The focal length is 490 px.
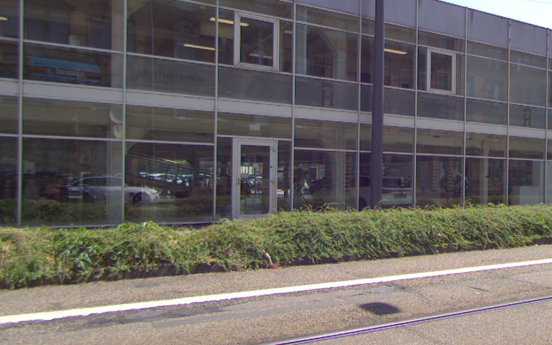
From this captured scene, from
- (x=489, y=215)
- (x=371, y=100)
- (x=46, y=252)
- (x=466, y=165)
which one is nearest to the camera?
(x=46, y=252)

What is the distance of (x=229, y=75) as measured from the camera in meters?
13.1

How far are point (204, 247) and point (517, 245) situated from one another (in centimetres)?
666

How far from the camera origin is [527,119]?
1783 centimetres

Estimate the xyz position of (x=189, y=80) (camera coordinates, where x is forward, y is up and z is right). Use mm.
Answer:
(12752, 2239, -2135)

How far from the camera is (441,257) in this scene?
338 inches

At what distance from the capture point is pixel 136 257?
7741 mm

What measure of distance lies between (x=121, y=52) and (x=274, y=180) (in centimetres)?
483

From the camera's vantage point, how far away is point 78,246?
7523 mm

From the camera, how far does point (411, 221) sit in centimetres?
959

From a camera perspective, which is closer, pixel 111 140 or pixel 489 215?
pixel 489 215

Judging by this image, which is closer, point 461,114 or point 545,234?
point 545,234

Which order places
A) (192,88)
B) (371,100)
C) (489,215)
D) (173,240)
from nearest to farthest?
1. (173,240)
2. (489,215)
3. (192,88)
4. (371,100)

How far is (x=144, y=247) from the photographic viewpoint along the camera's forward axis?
25.5 ft

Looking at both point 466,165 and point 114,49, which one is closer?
point 114,49

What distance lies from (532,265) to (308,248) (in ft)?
12.6

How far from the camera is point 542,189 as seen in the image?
58.7 feet

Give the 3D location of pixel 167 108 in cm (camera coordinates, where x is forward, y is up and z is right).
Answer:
(1330, 160, -278)

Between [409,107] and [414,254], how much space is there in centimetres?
757

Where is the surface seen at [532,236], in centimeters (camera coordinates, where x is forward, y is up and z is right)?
(1066, -146, 600)

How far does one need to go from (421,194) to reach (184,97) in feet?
40.3

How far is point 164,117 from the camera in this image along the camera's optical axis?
13639 mm

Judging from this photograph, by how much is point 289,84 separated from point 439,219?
5.89m
